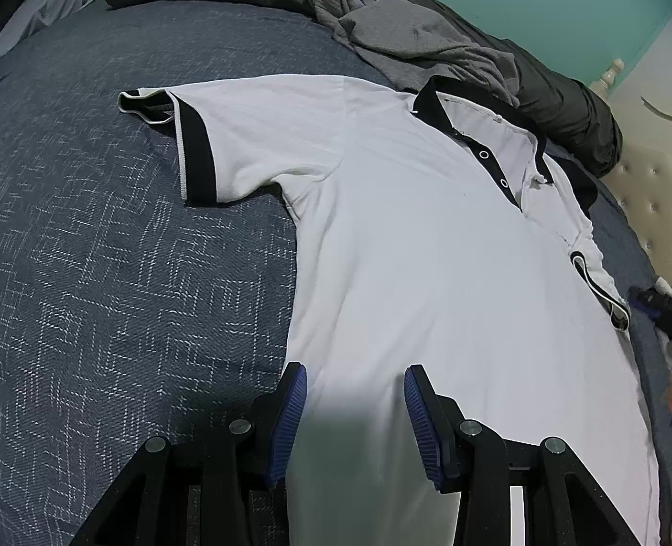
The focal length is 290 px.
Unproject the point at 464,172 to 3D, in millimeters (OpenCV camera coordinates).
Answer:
(122, -99, 255)

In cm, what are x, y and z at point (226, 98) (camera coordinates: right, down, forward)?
(-8.1, -12.9, 17.9)

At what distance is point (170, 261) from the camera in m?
0.12

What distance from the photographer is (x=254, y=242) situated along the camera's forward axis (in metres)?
0.14

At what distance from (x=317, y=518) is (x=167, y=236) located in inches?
5.40

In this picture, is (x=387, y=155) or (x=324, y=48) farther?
(x=324, y=48)

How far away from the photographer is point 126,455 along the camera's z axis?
2.86 inches

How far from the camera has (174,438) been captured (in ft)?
0.28

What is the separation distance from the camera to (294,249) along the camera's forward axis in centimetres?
14.3

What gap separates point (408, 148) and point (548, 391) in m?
0.22

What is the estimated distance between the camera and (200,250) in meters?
0.13

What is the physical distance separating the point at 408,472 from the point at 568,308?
0.23 m

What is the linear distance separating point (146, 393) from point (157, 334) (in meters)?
0.03

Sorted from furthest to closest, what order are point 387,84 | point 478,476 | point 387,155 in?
point 387,84
point 387,155
point 478,476

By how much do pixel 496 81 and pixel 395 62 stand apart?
0.600ft

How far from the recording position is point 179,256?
0.395 ft

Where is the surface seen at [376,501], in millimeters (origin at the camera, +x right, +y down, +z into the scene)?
(16, 93, 93)

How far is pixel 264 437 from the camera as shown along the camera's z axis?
0.07 meters

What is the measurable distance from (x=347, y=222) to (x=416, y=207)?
60mm

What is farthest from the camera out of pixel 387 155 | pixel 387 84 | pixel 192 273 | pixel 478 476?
pixel 387 84

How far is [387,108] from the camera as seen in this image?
0.28m

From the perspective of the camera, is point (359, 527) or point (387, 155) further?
point (387, 155)

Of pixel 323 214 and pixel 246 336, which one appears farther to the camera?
pixel 323 214
